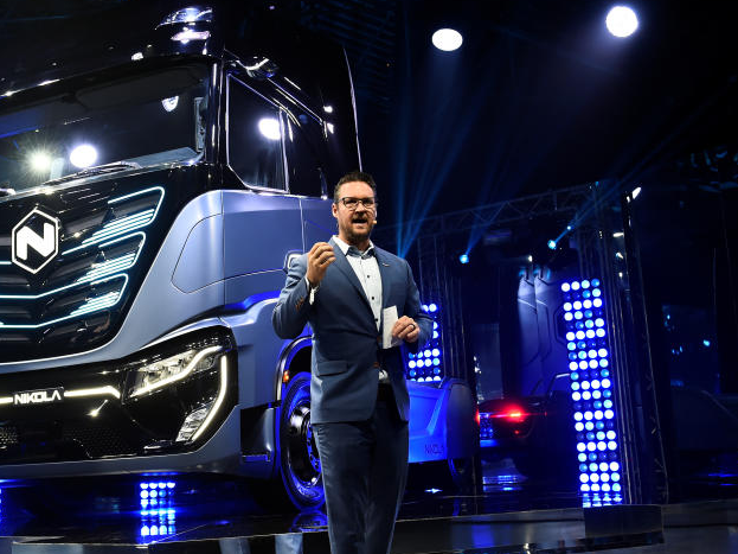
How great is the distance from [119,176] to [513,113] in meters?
6.96

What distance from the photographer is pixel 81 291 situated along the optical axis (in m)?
3.67

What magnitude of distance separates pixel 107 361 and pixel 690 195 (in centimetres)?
985

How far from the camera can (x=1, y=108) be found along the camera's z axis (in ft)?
13.9

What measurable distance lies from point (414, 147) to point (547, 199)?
1768mm

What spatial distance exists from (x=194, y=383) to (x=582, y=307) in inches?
274

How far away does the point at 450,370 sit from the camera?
33.9 feet

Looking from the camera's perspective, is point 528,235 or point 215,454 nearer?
point 215,454

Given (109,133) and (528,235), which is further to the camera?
(528,235)

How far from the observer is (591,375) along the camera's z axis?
9452 mm

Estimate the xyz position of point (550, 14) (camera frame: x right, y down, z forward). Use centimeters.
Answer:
(185, -268, 874)

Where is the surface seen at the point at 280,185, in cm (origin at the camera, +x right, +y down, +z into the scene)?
(-45, -46, 415)

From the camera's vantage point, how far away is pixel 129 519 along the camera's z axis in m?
3.98

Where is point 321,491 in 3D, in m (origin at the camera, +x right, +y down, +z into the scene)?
(-0.24, 1.09, 4.14)

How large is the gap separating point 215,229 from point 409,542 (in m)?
1.63

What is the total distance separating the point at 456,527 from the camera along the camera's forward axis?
12.1 ft

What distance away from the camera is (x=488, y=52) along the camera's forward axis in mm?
9275

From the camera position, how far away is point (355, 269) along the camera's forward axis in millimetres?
2859

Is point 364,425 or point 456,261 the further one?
point 456,261

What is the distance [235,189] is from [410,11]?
5.27 m

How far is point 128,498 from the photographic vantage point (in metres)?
5.99

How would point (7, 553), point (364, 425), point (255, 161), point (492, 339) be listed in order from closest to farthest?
point (364, 425)
point (7, 553)
point (255, 161)
point (492, 339)

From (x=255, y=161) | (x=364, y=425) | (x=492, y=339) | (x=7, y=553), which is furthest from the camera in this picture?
(x=492, y=339)
